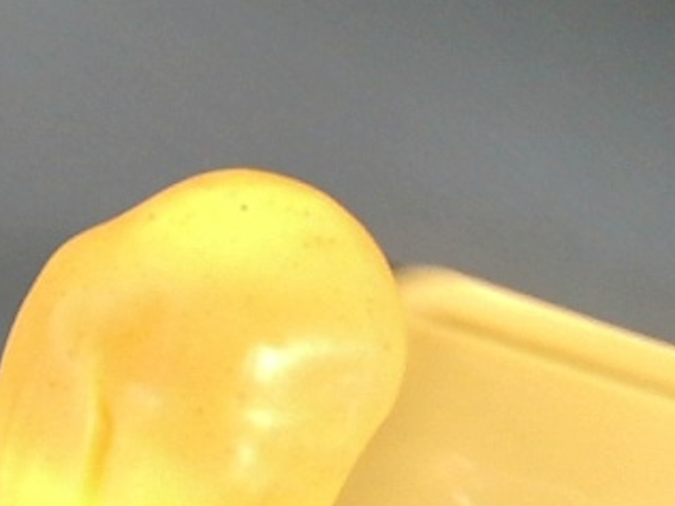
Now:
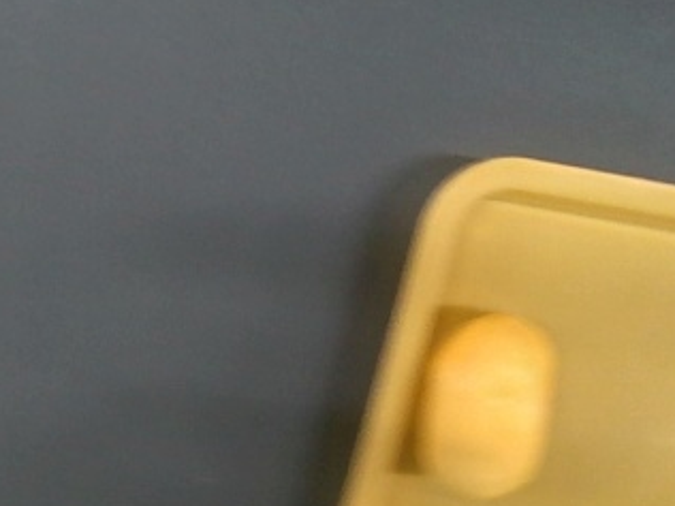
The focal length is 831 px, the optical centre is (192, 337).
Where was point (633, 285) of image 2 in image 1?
[546, 431]
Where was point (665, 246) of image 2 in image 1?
[585, 392]
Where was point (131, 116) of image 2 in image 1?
out of view
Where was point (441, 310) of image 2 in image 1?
hidden
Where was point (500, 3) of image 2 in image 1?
[450, 91]
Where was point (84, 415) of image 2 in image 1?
out of view
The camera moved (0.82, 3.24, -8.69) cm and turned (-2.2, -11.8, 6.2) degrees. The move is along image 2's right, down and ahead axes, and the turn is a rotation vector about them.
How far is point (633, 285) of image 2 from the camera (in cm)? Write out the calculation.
In image 1: (546, 431)
Lens distortion: small
With the camera's turn undone = (546, 431) rotated by (2.2, 11.8, -6.2) degrees = (777, 355)
Parallax in x = 777 - 633 = 144 px
Pixels from centre = 777 - 192 = 585 px
Depth = (focal length * move right - pixels from centre * move ahead) / parallax = (831 * 0.82 - 585 * (-8.69)) / 144 = (681.42 - (-5083.65)) / 144 = 5765.07 / 144 = 40.0 cm
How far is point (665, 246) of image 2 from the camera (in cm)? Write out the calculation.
In image 1: (585, 392)
Lens distortion: small
With the camera's turn undone = (585, 392) rotated by (2.2, 11.8, -6.2) degrees = (822, 307)
Parallax in x = 822 - 665 = 157 px
Pixels from centre = 822 - 192 = 630 px
Depth = (focal length * move right - pixels from centre * move ahead) / parallax = (831 * 0.82 - 630 * (-8.69)) / 157 = (681.42 - (-5474.7)) / 157 = 6156.12 / 157 = 39.2 cm
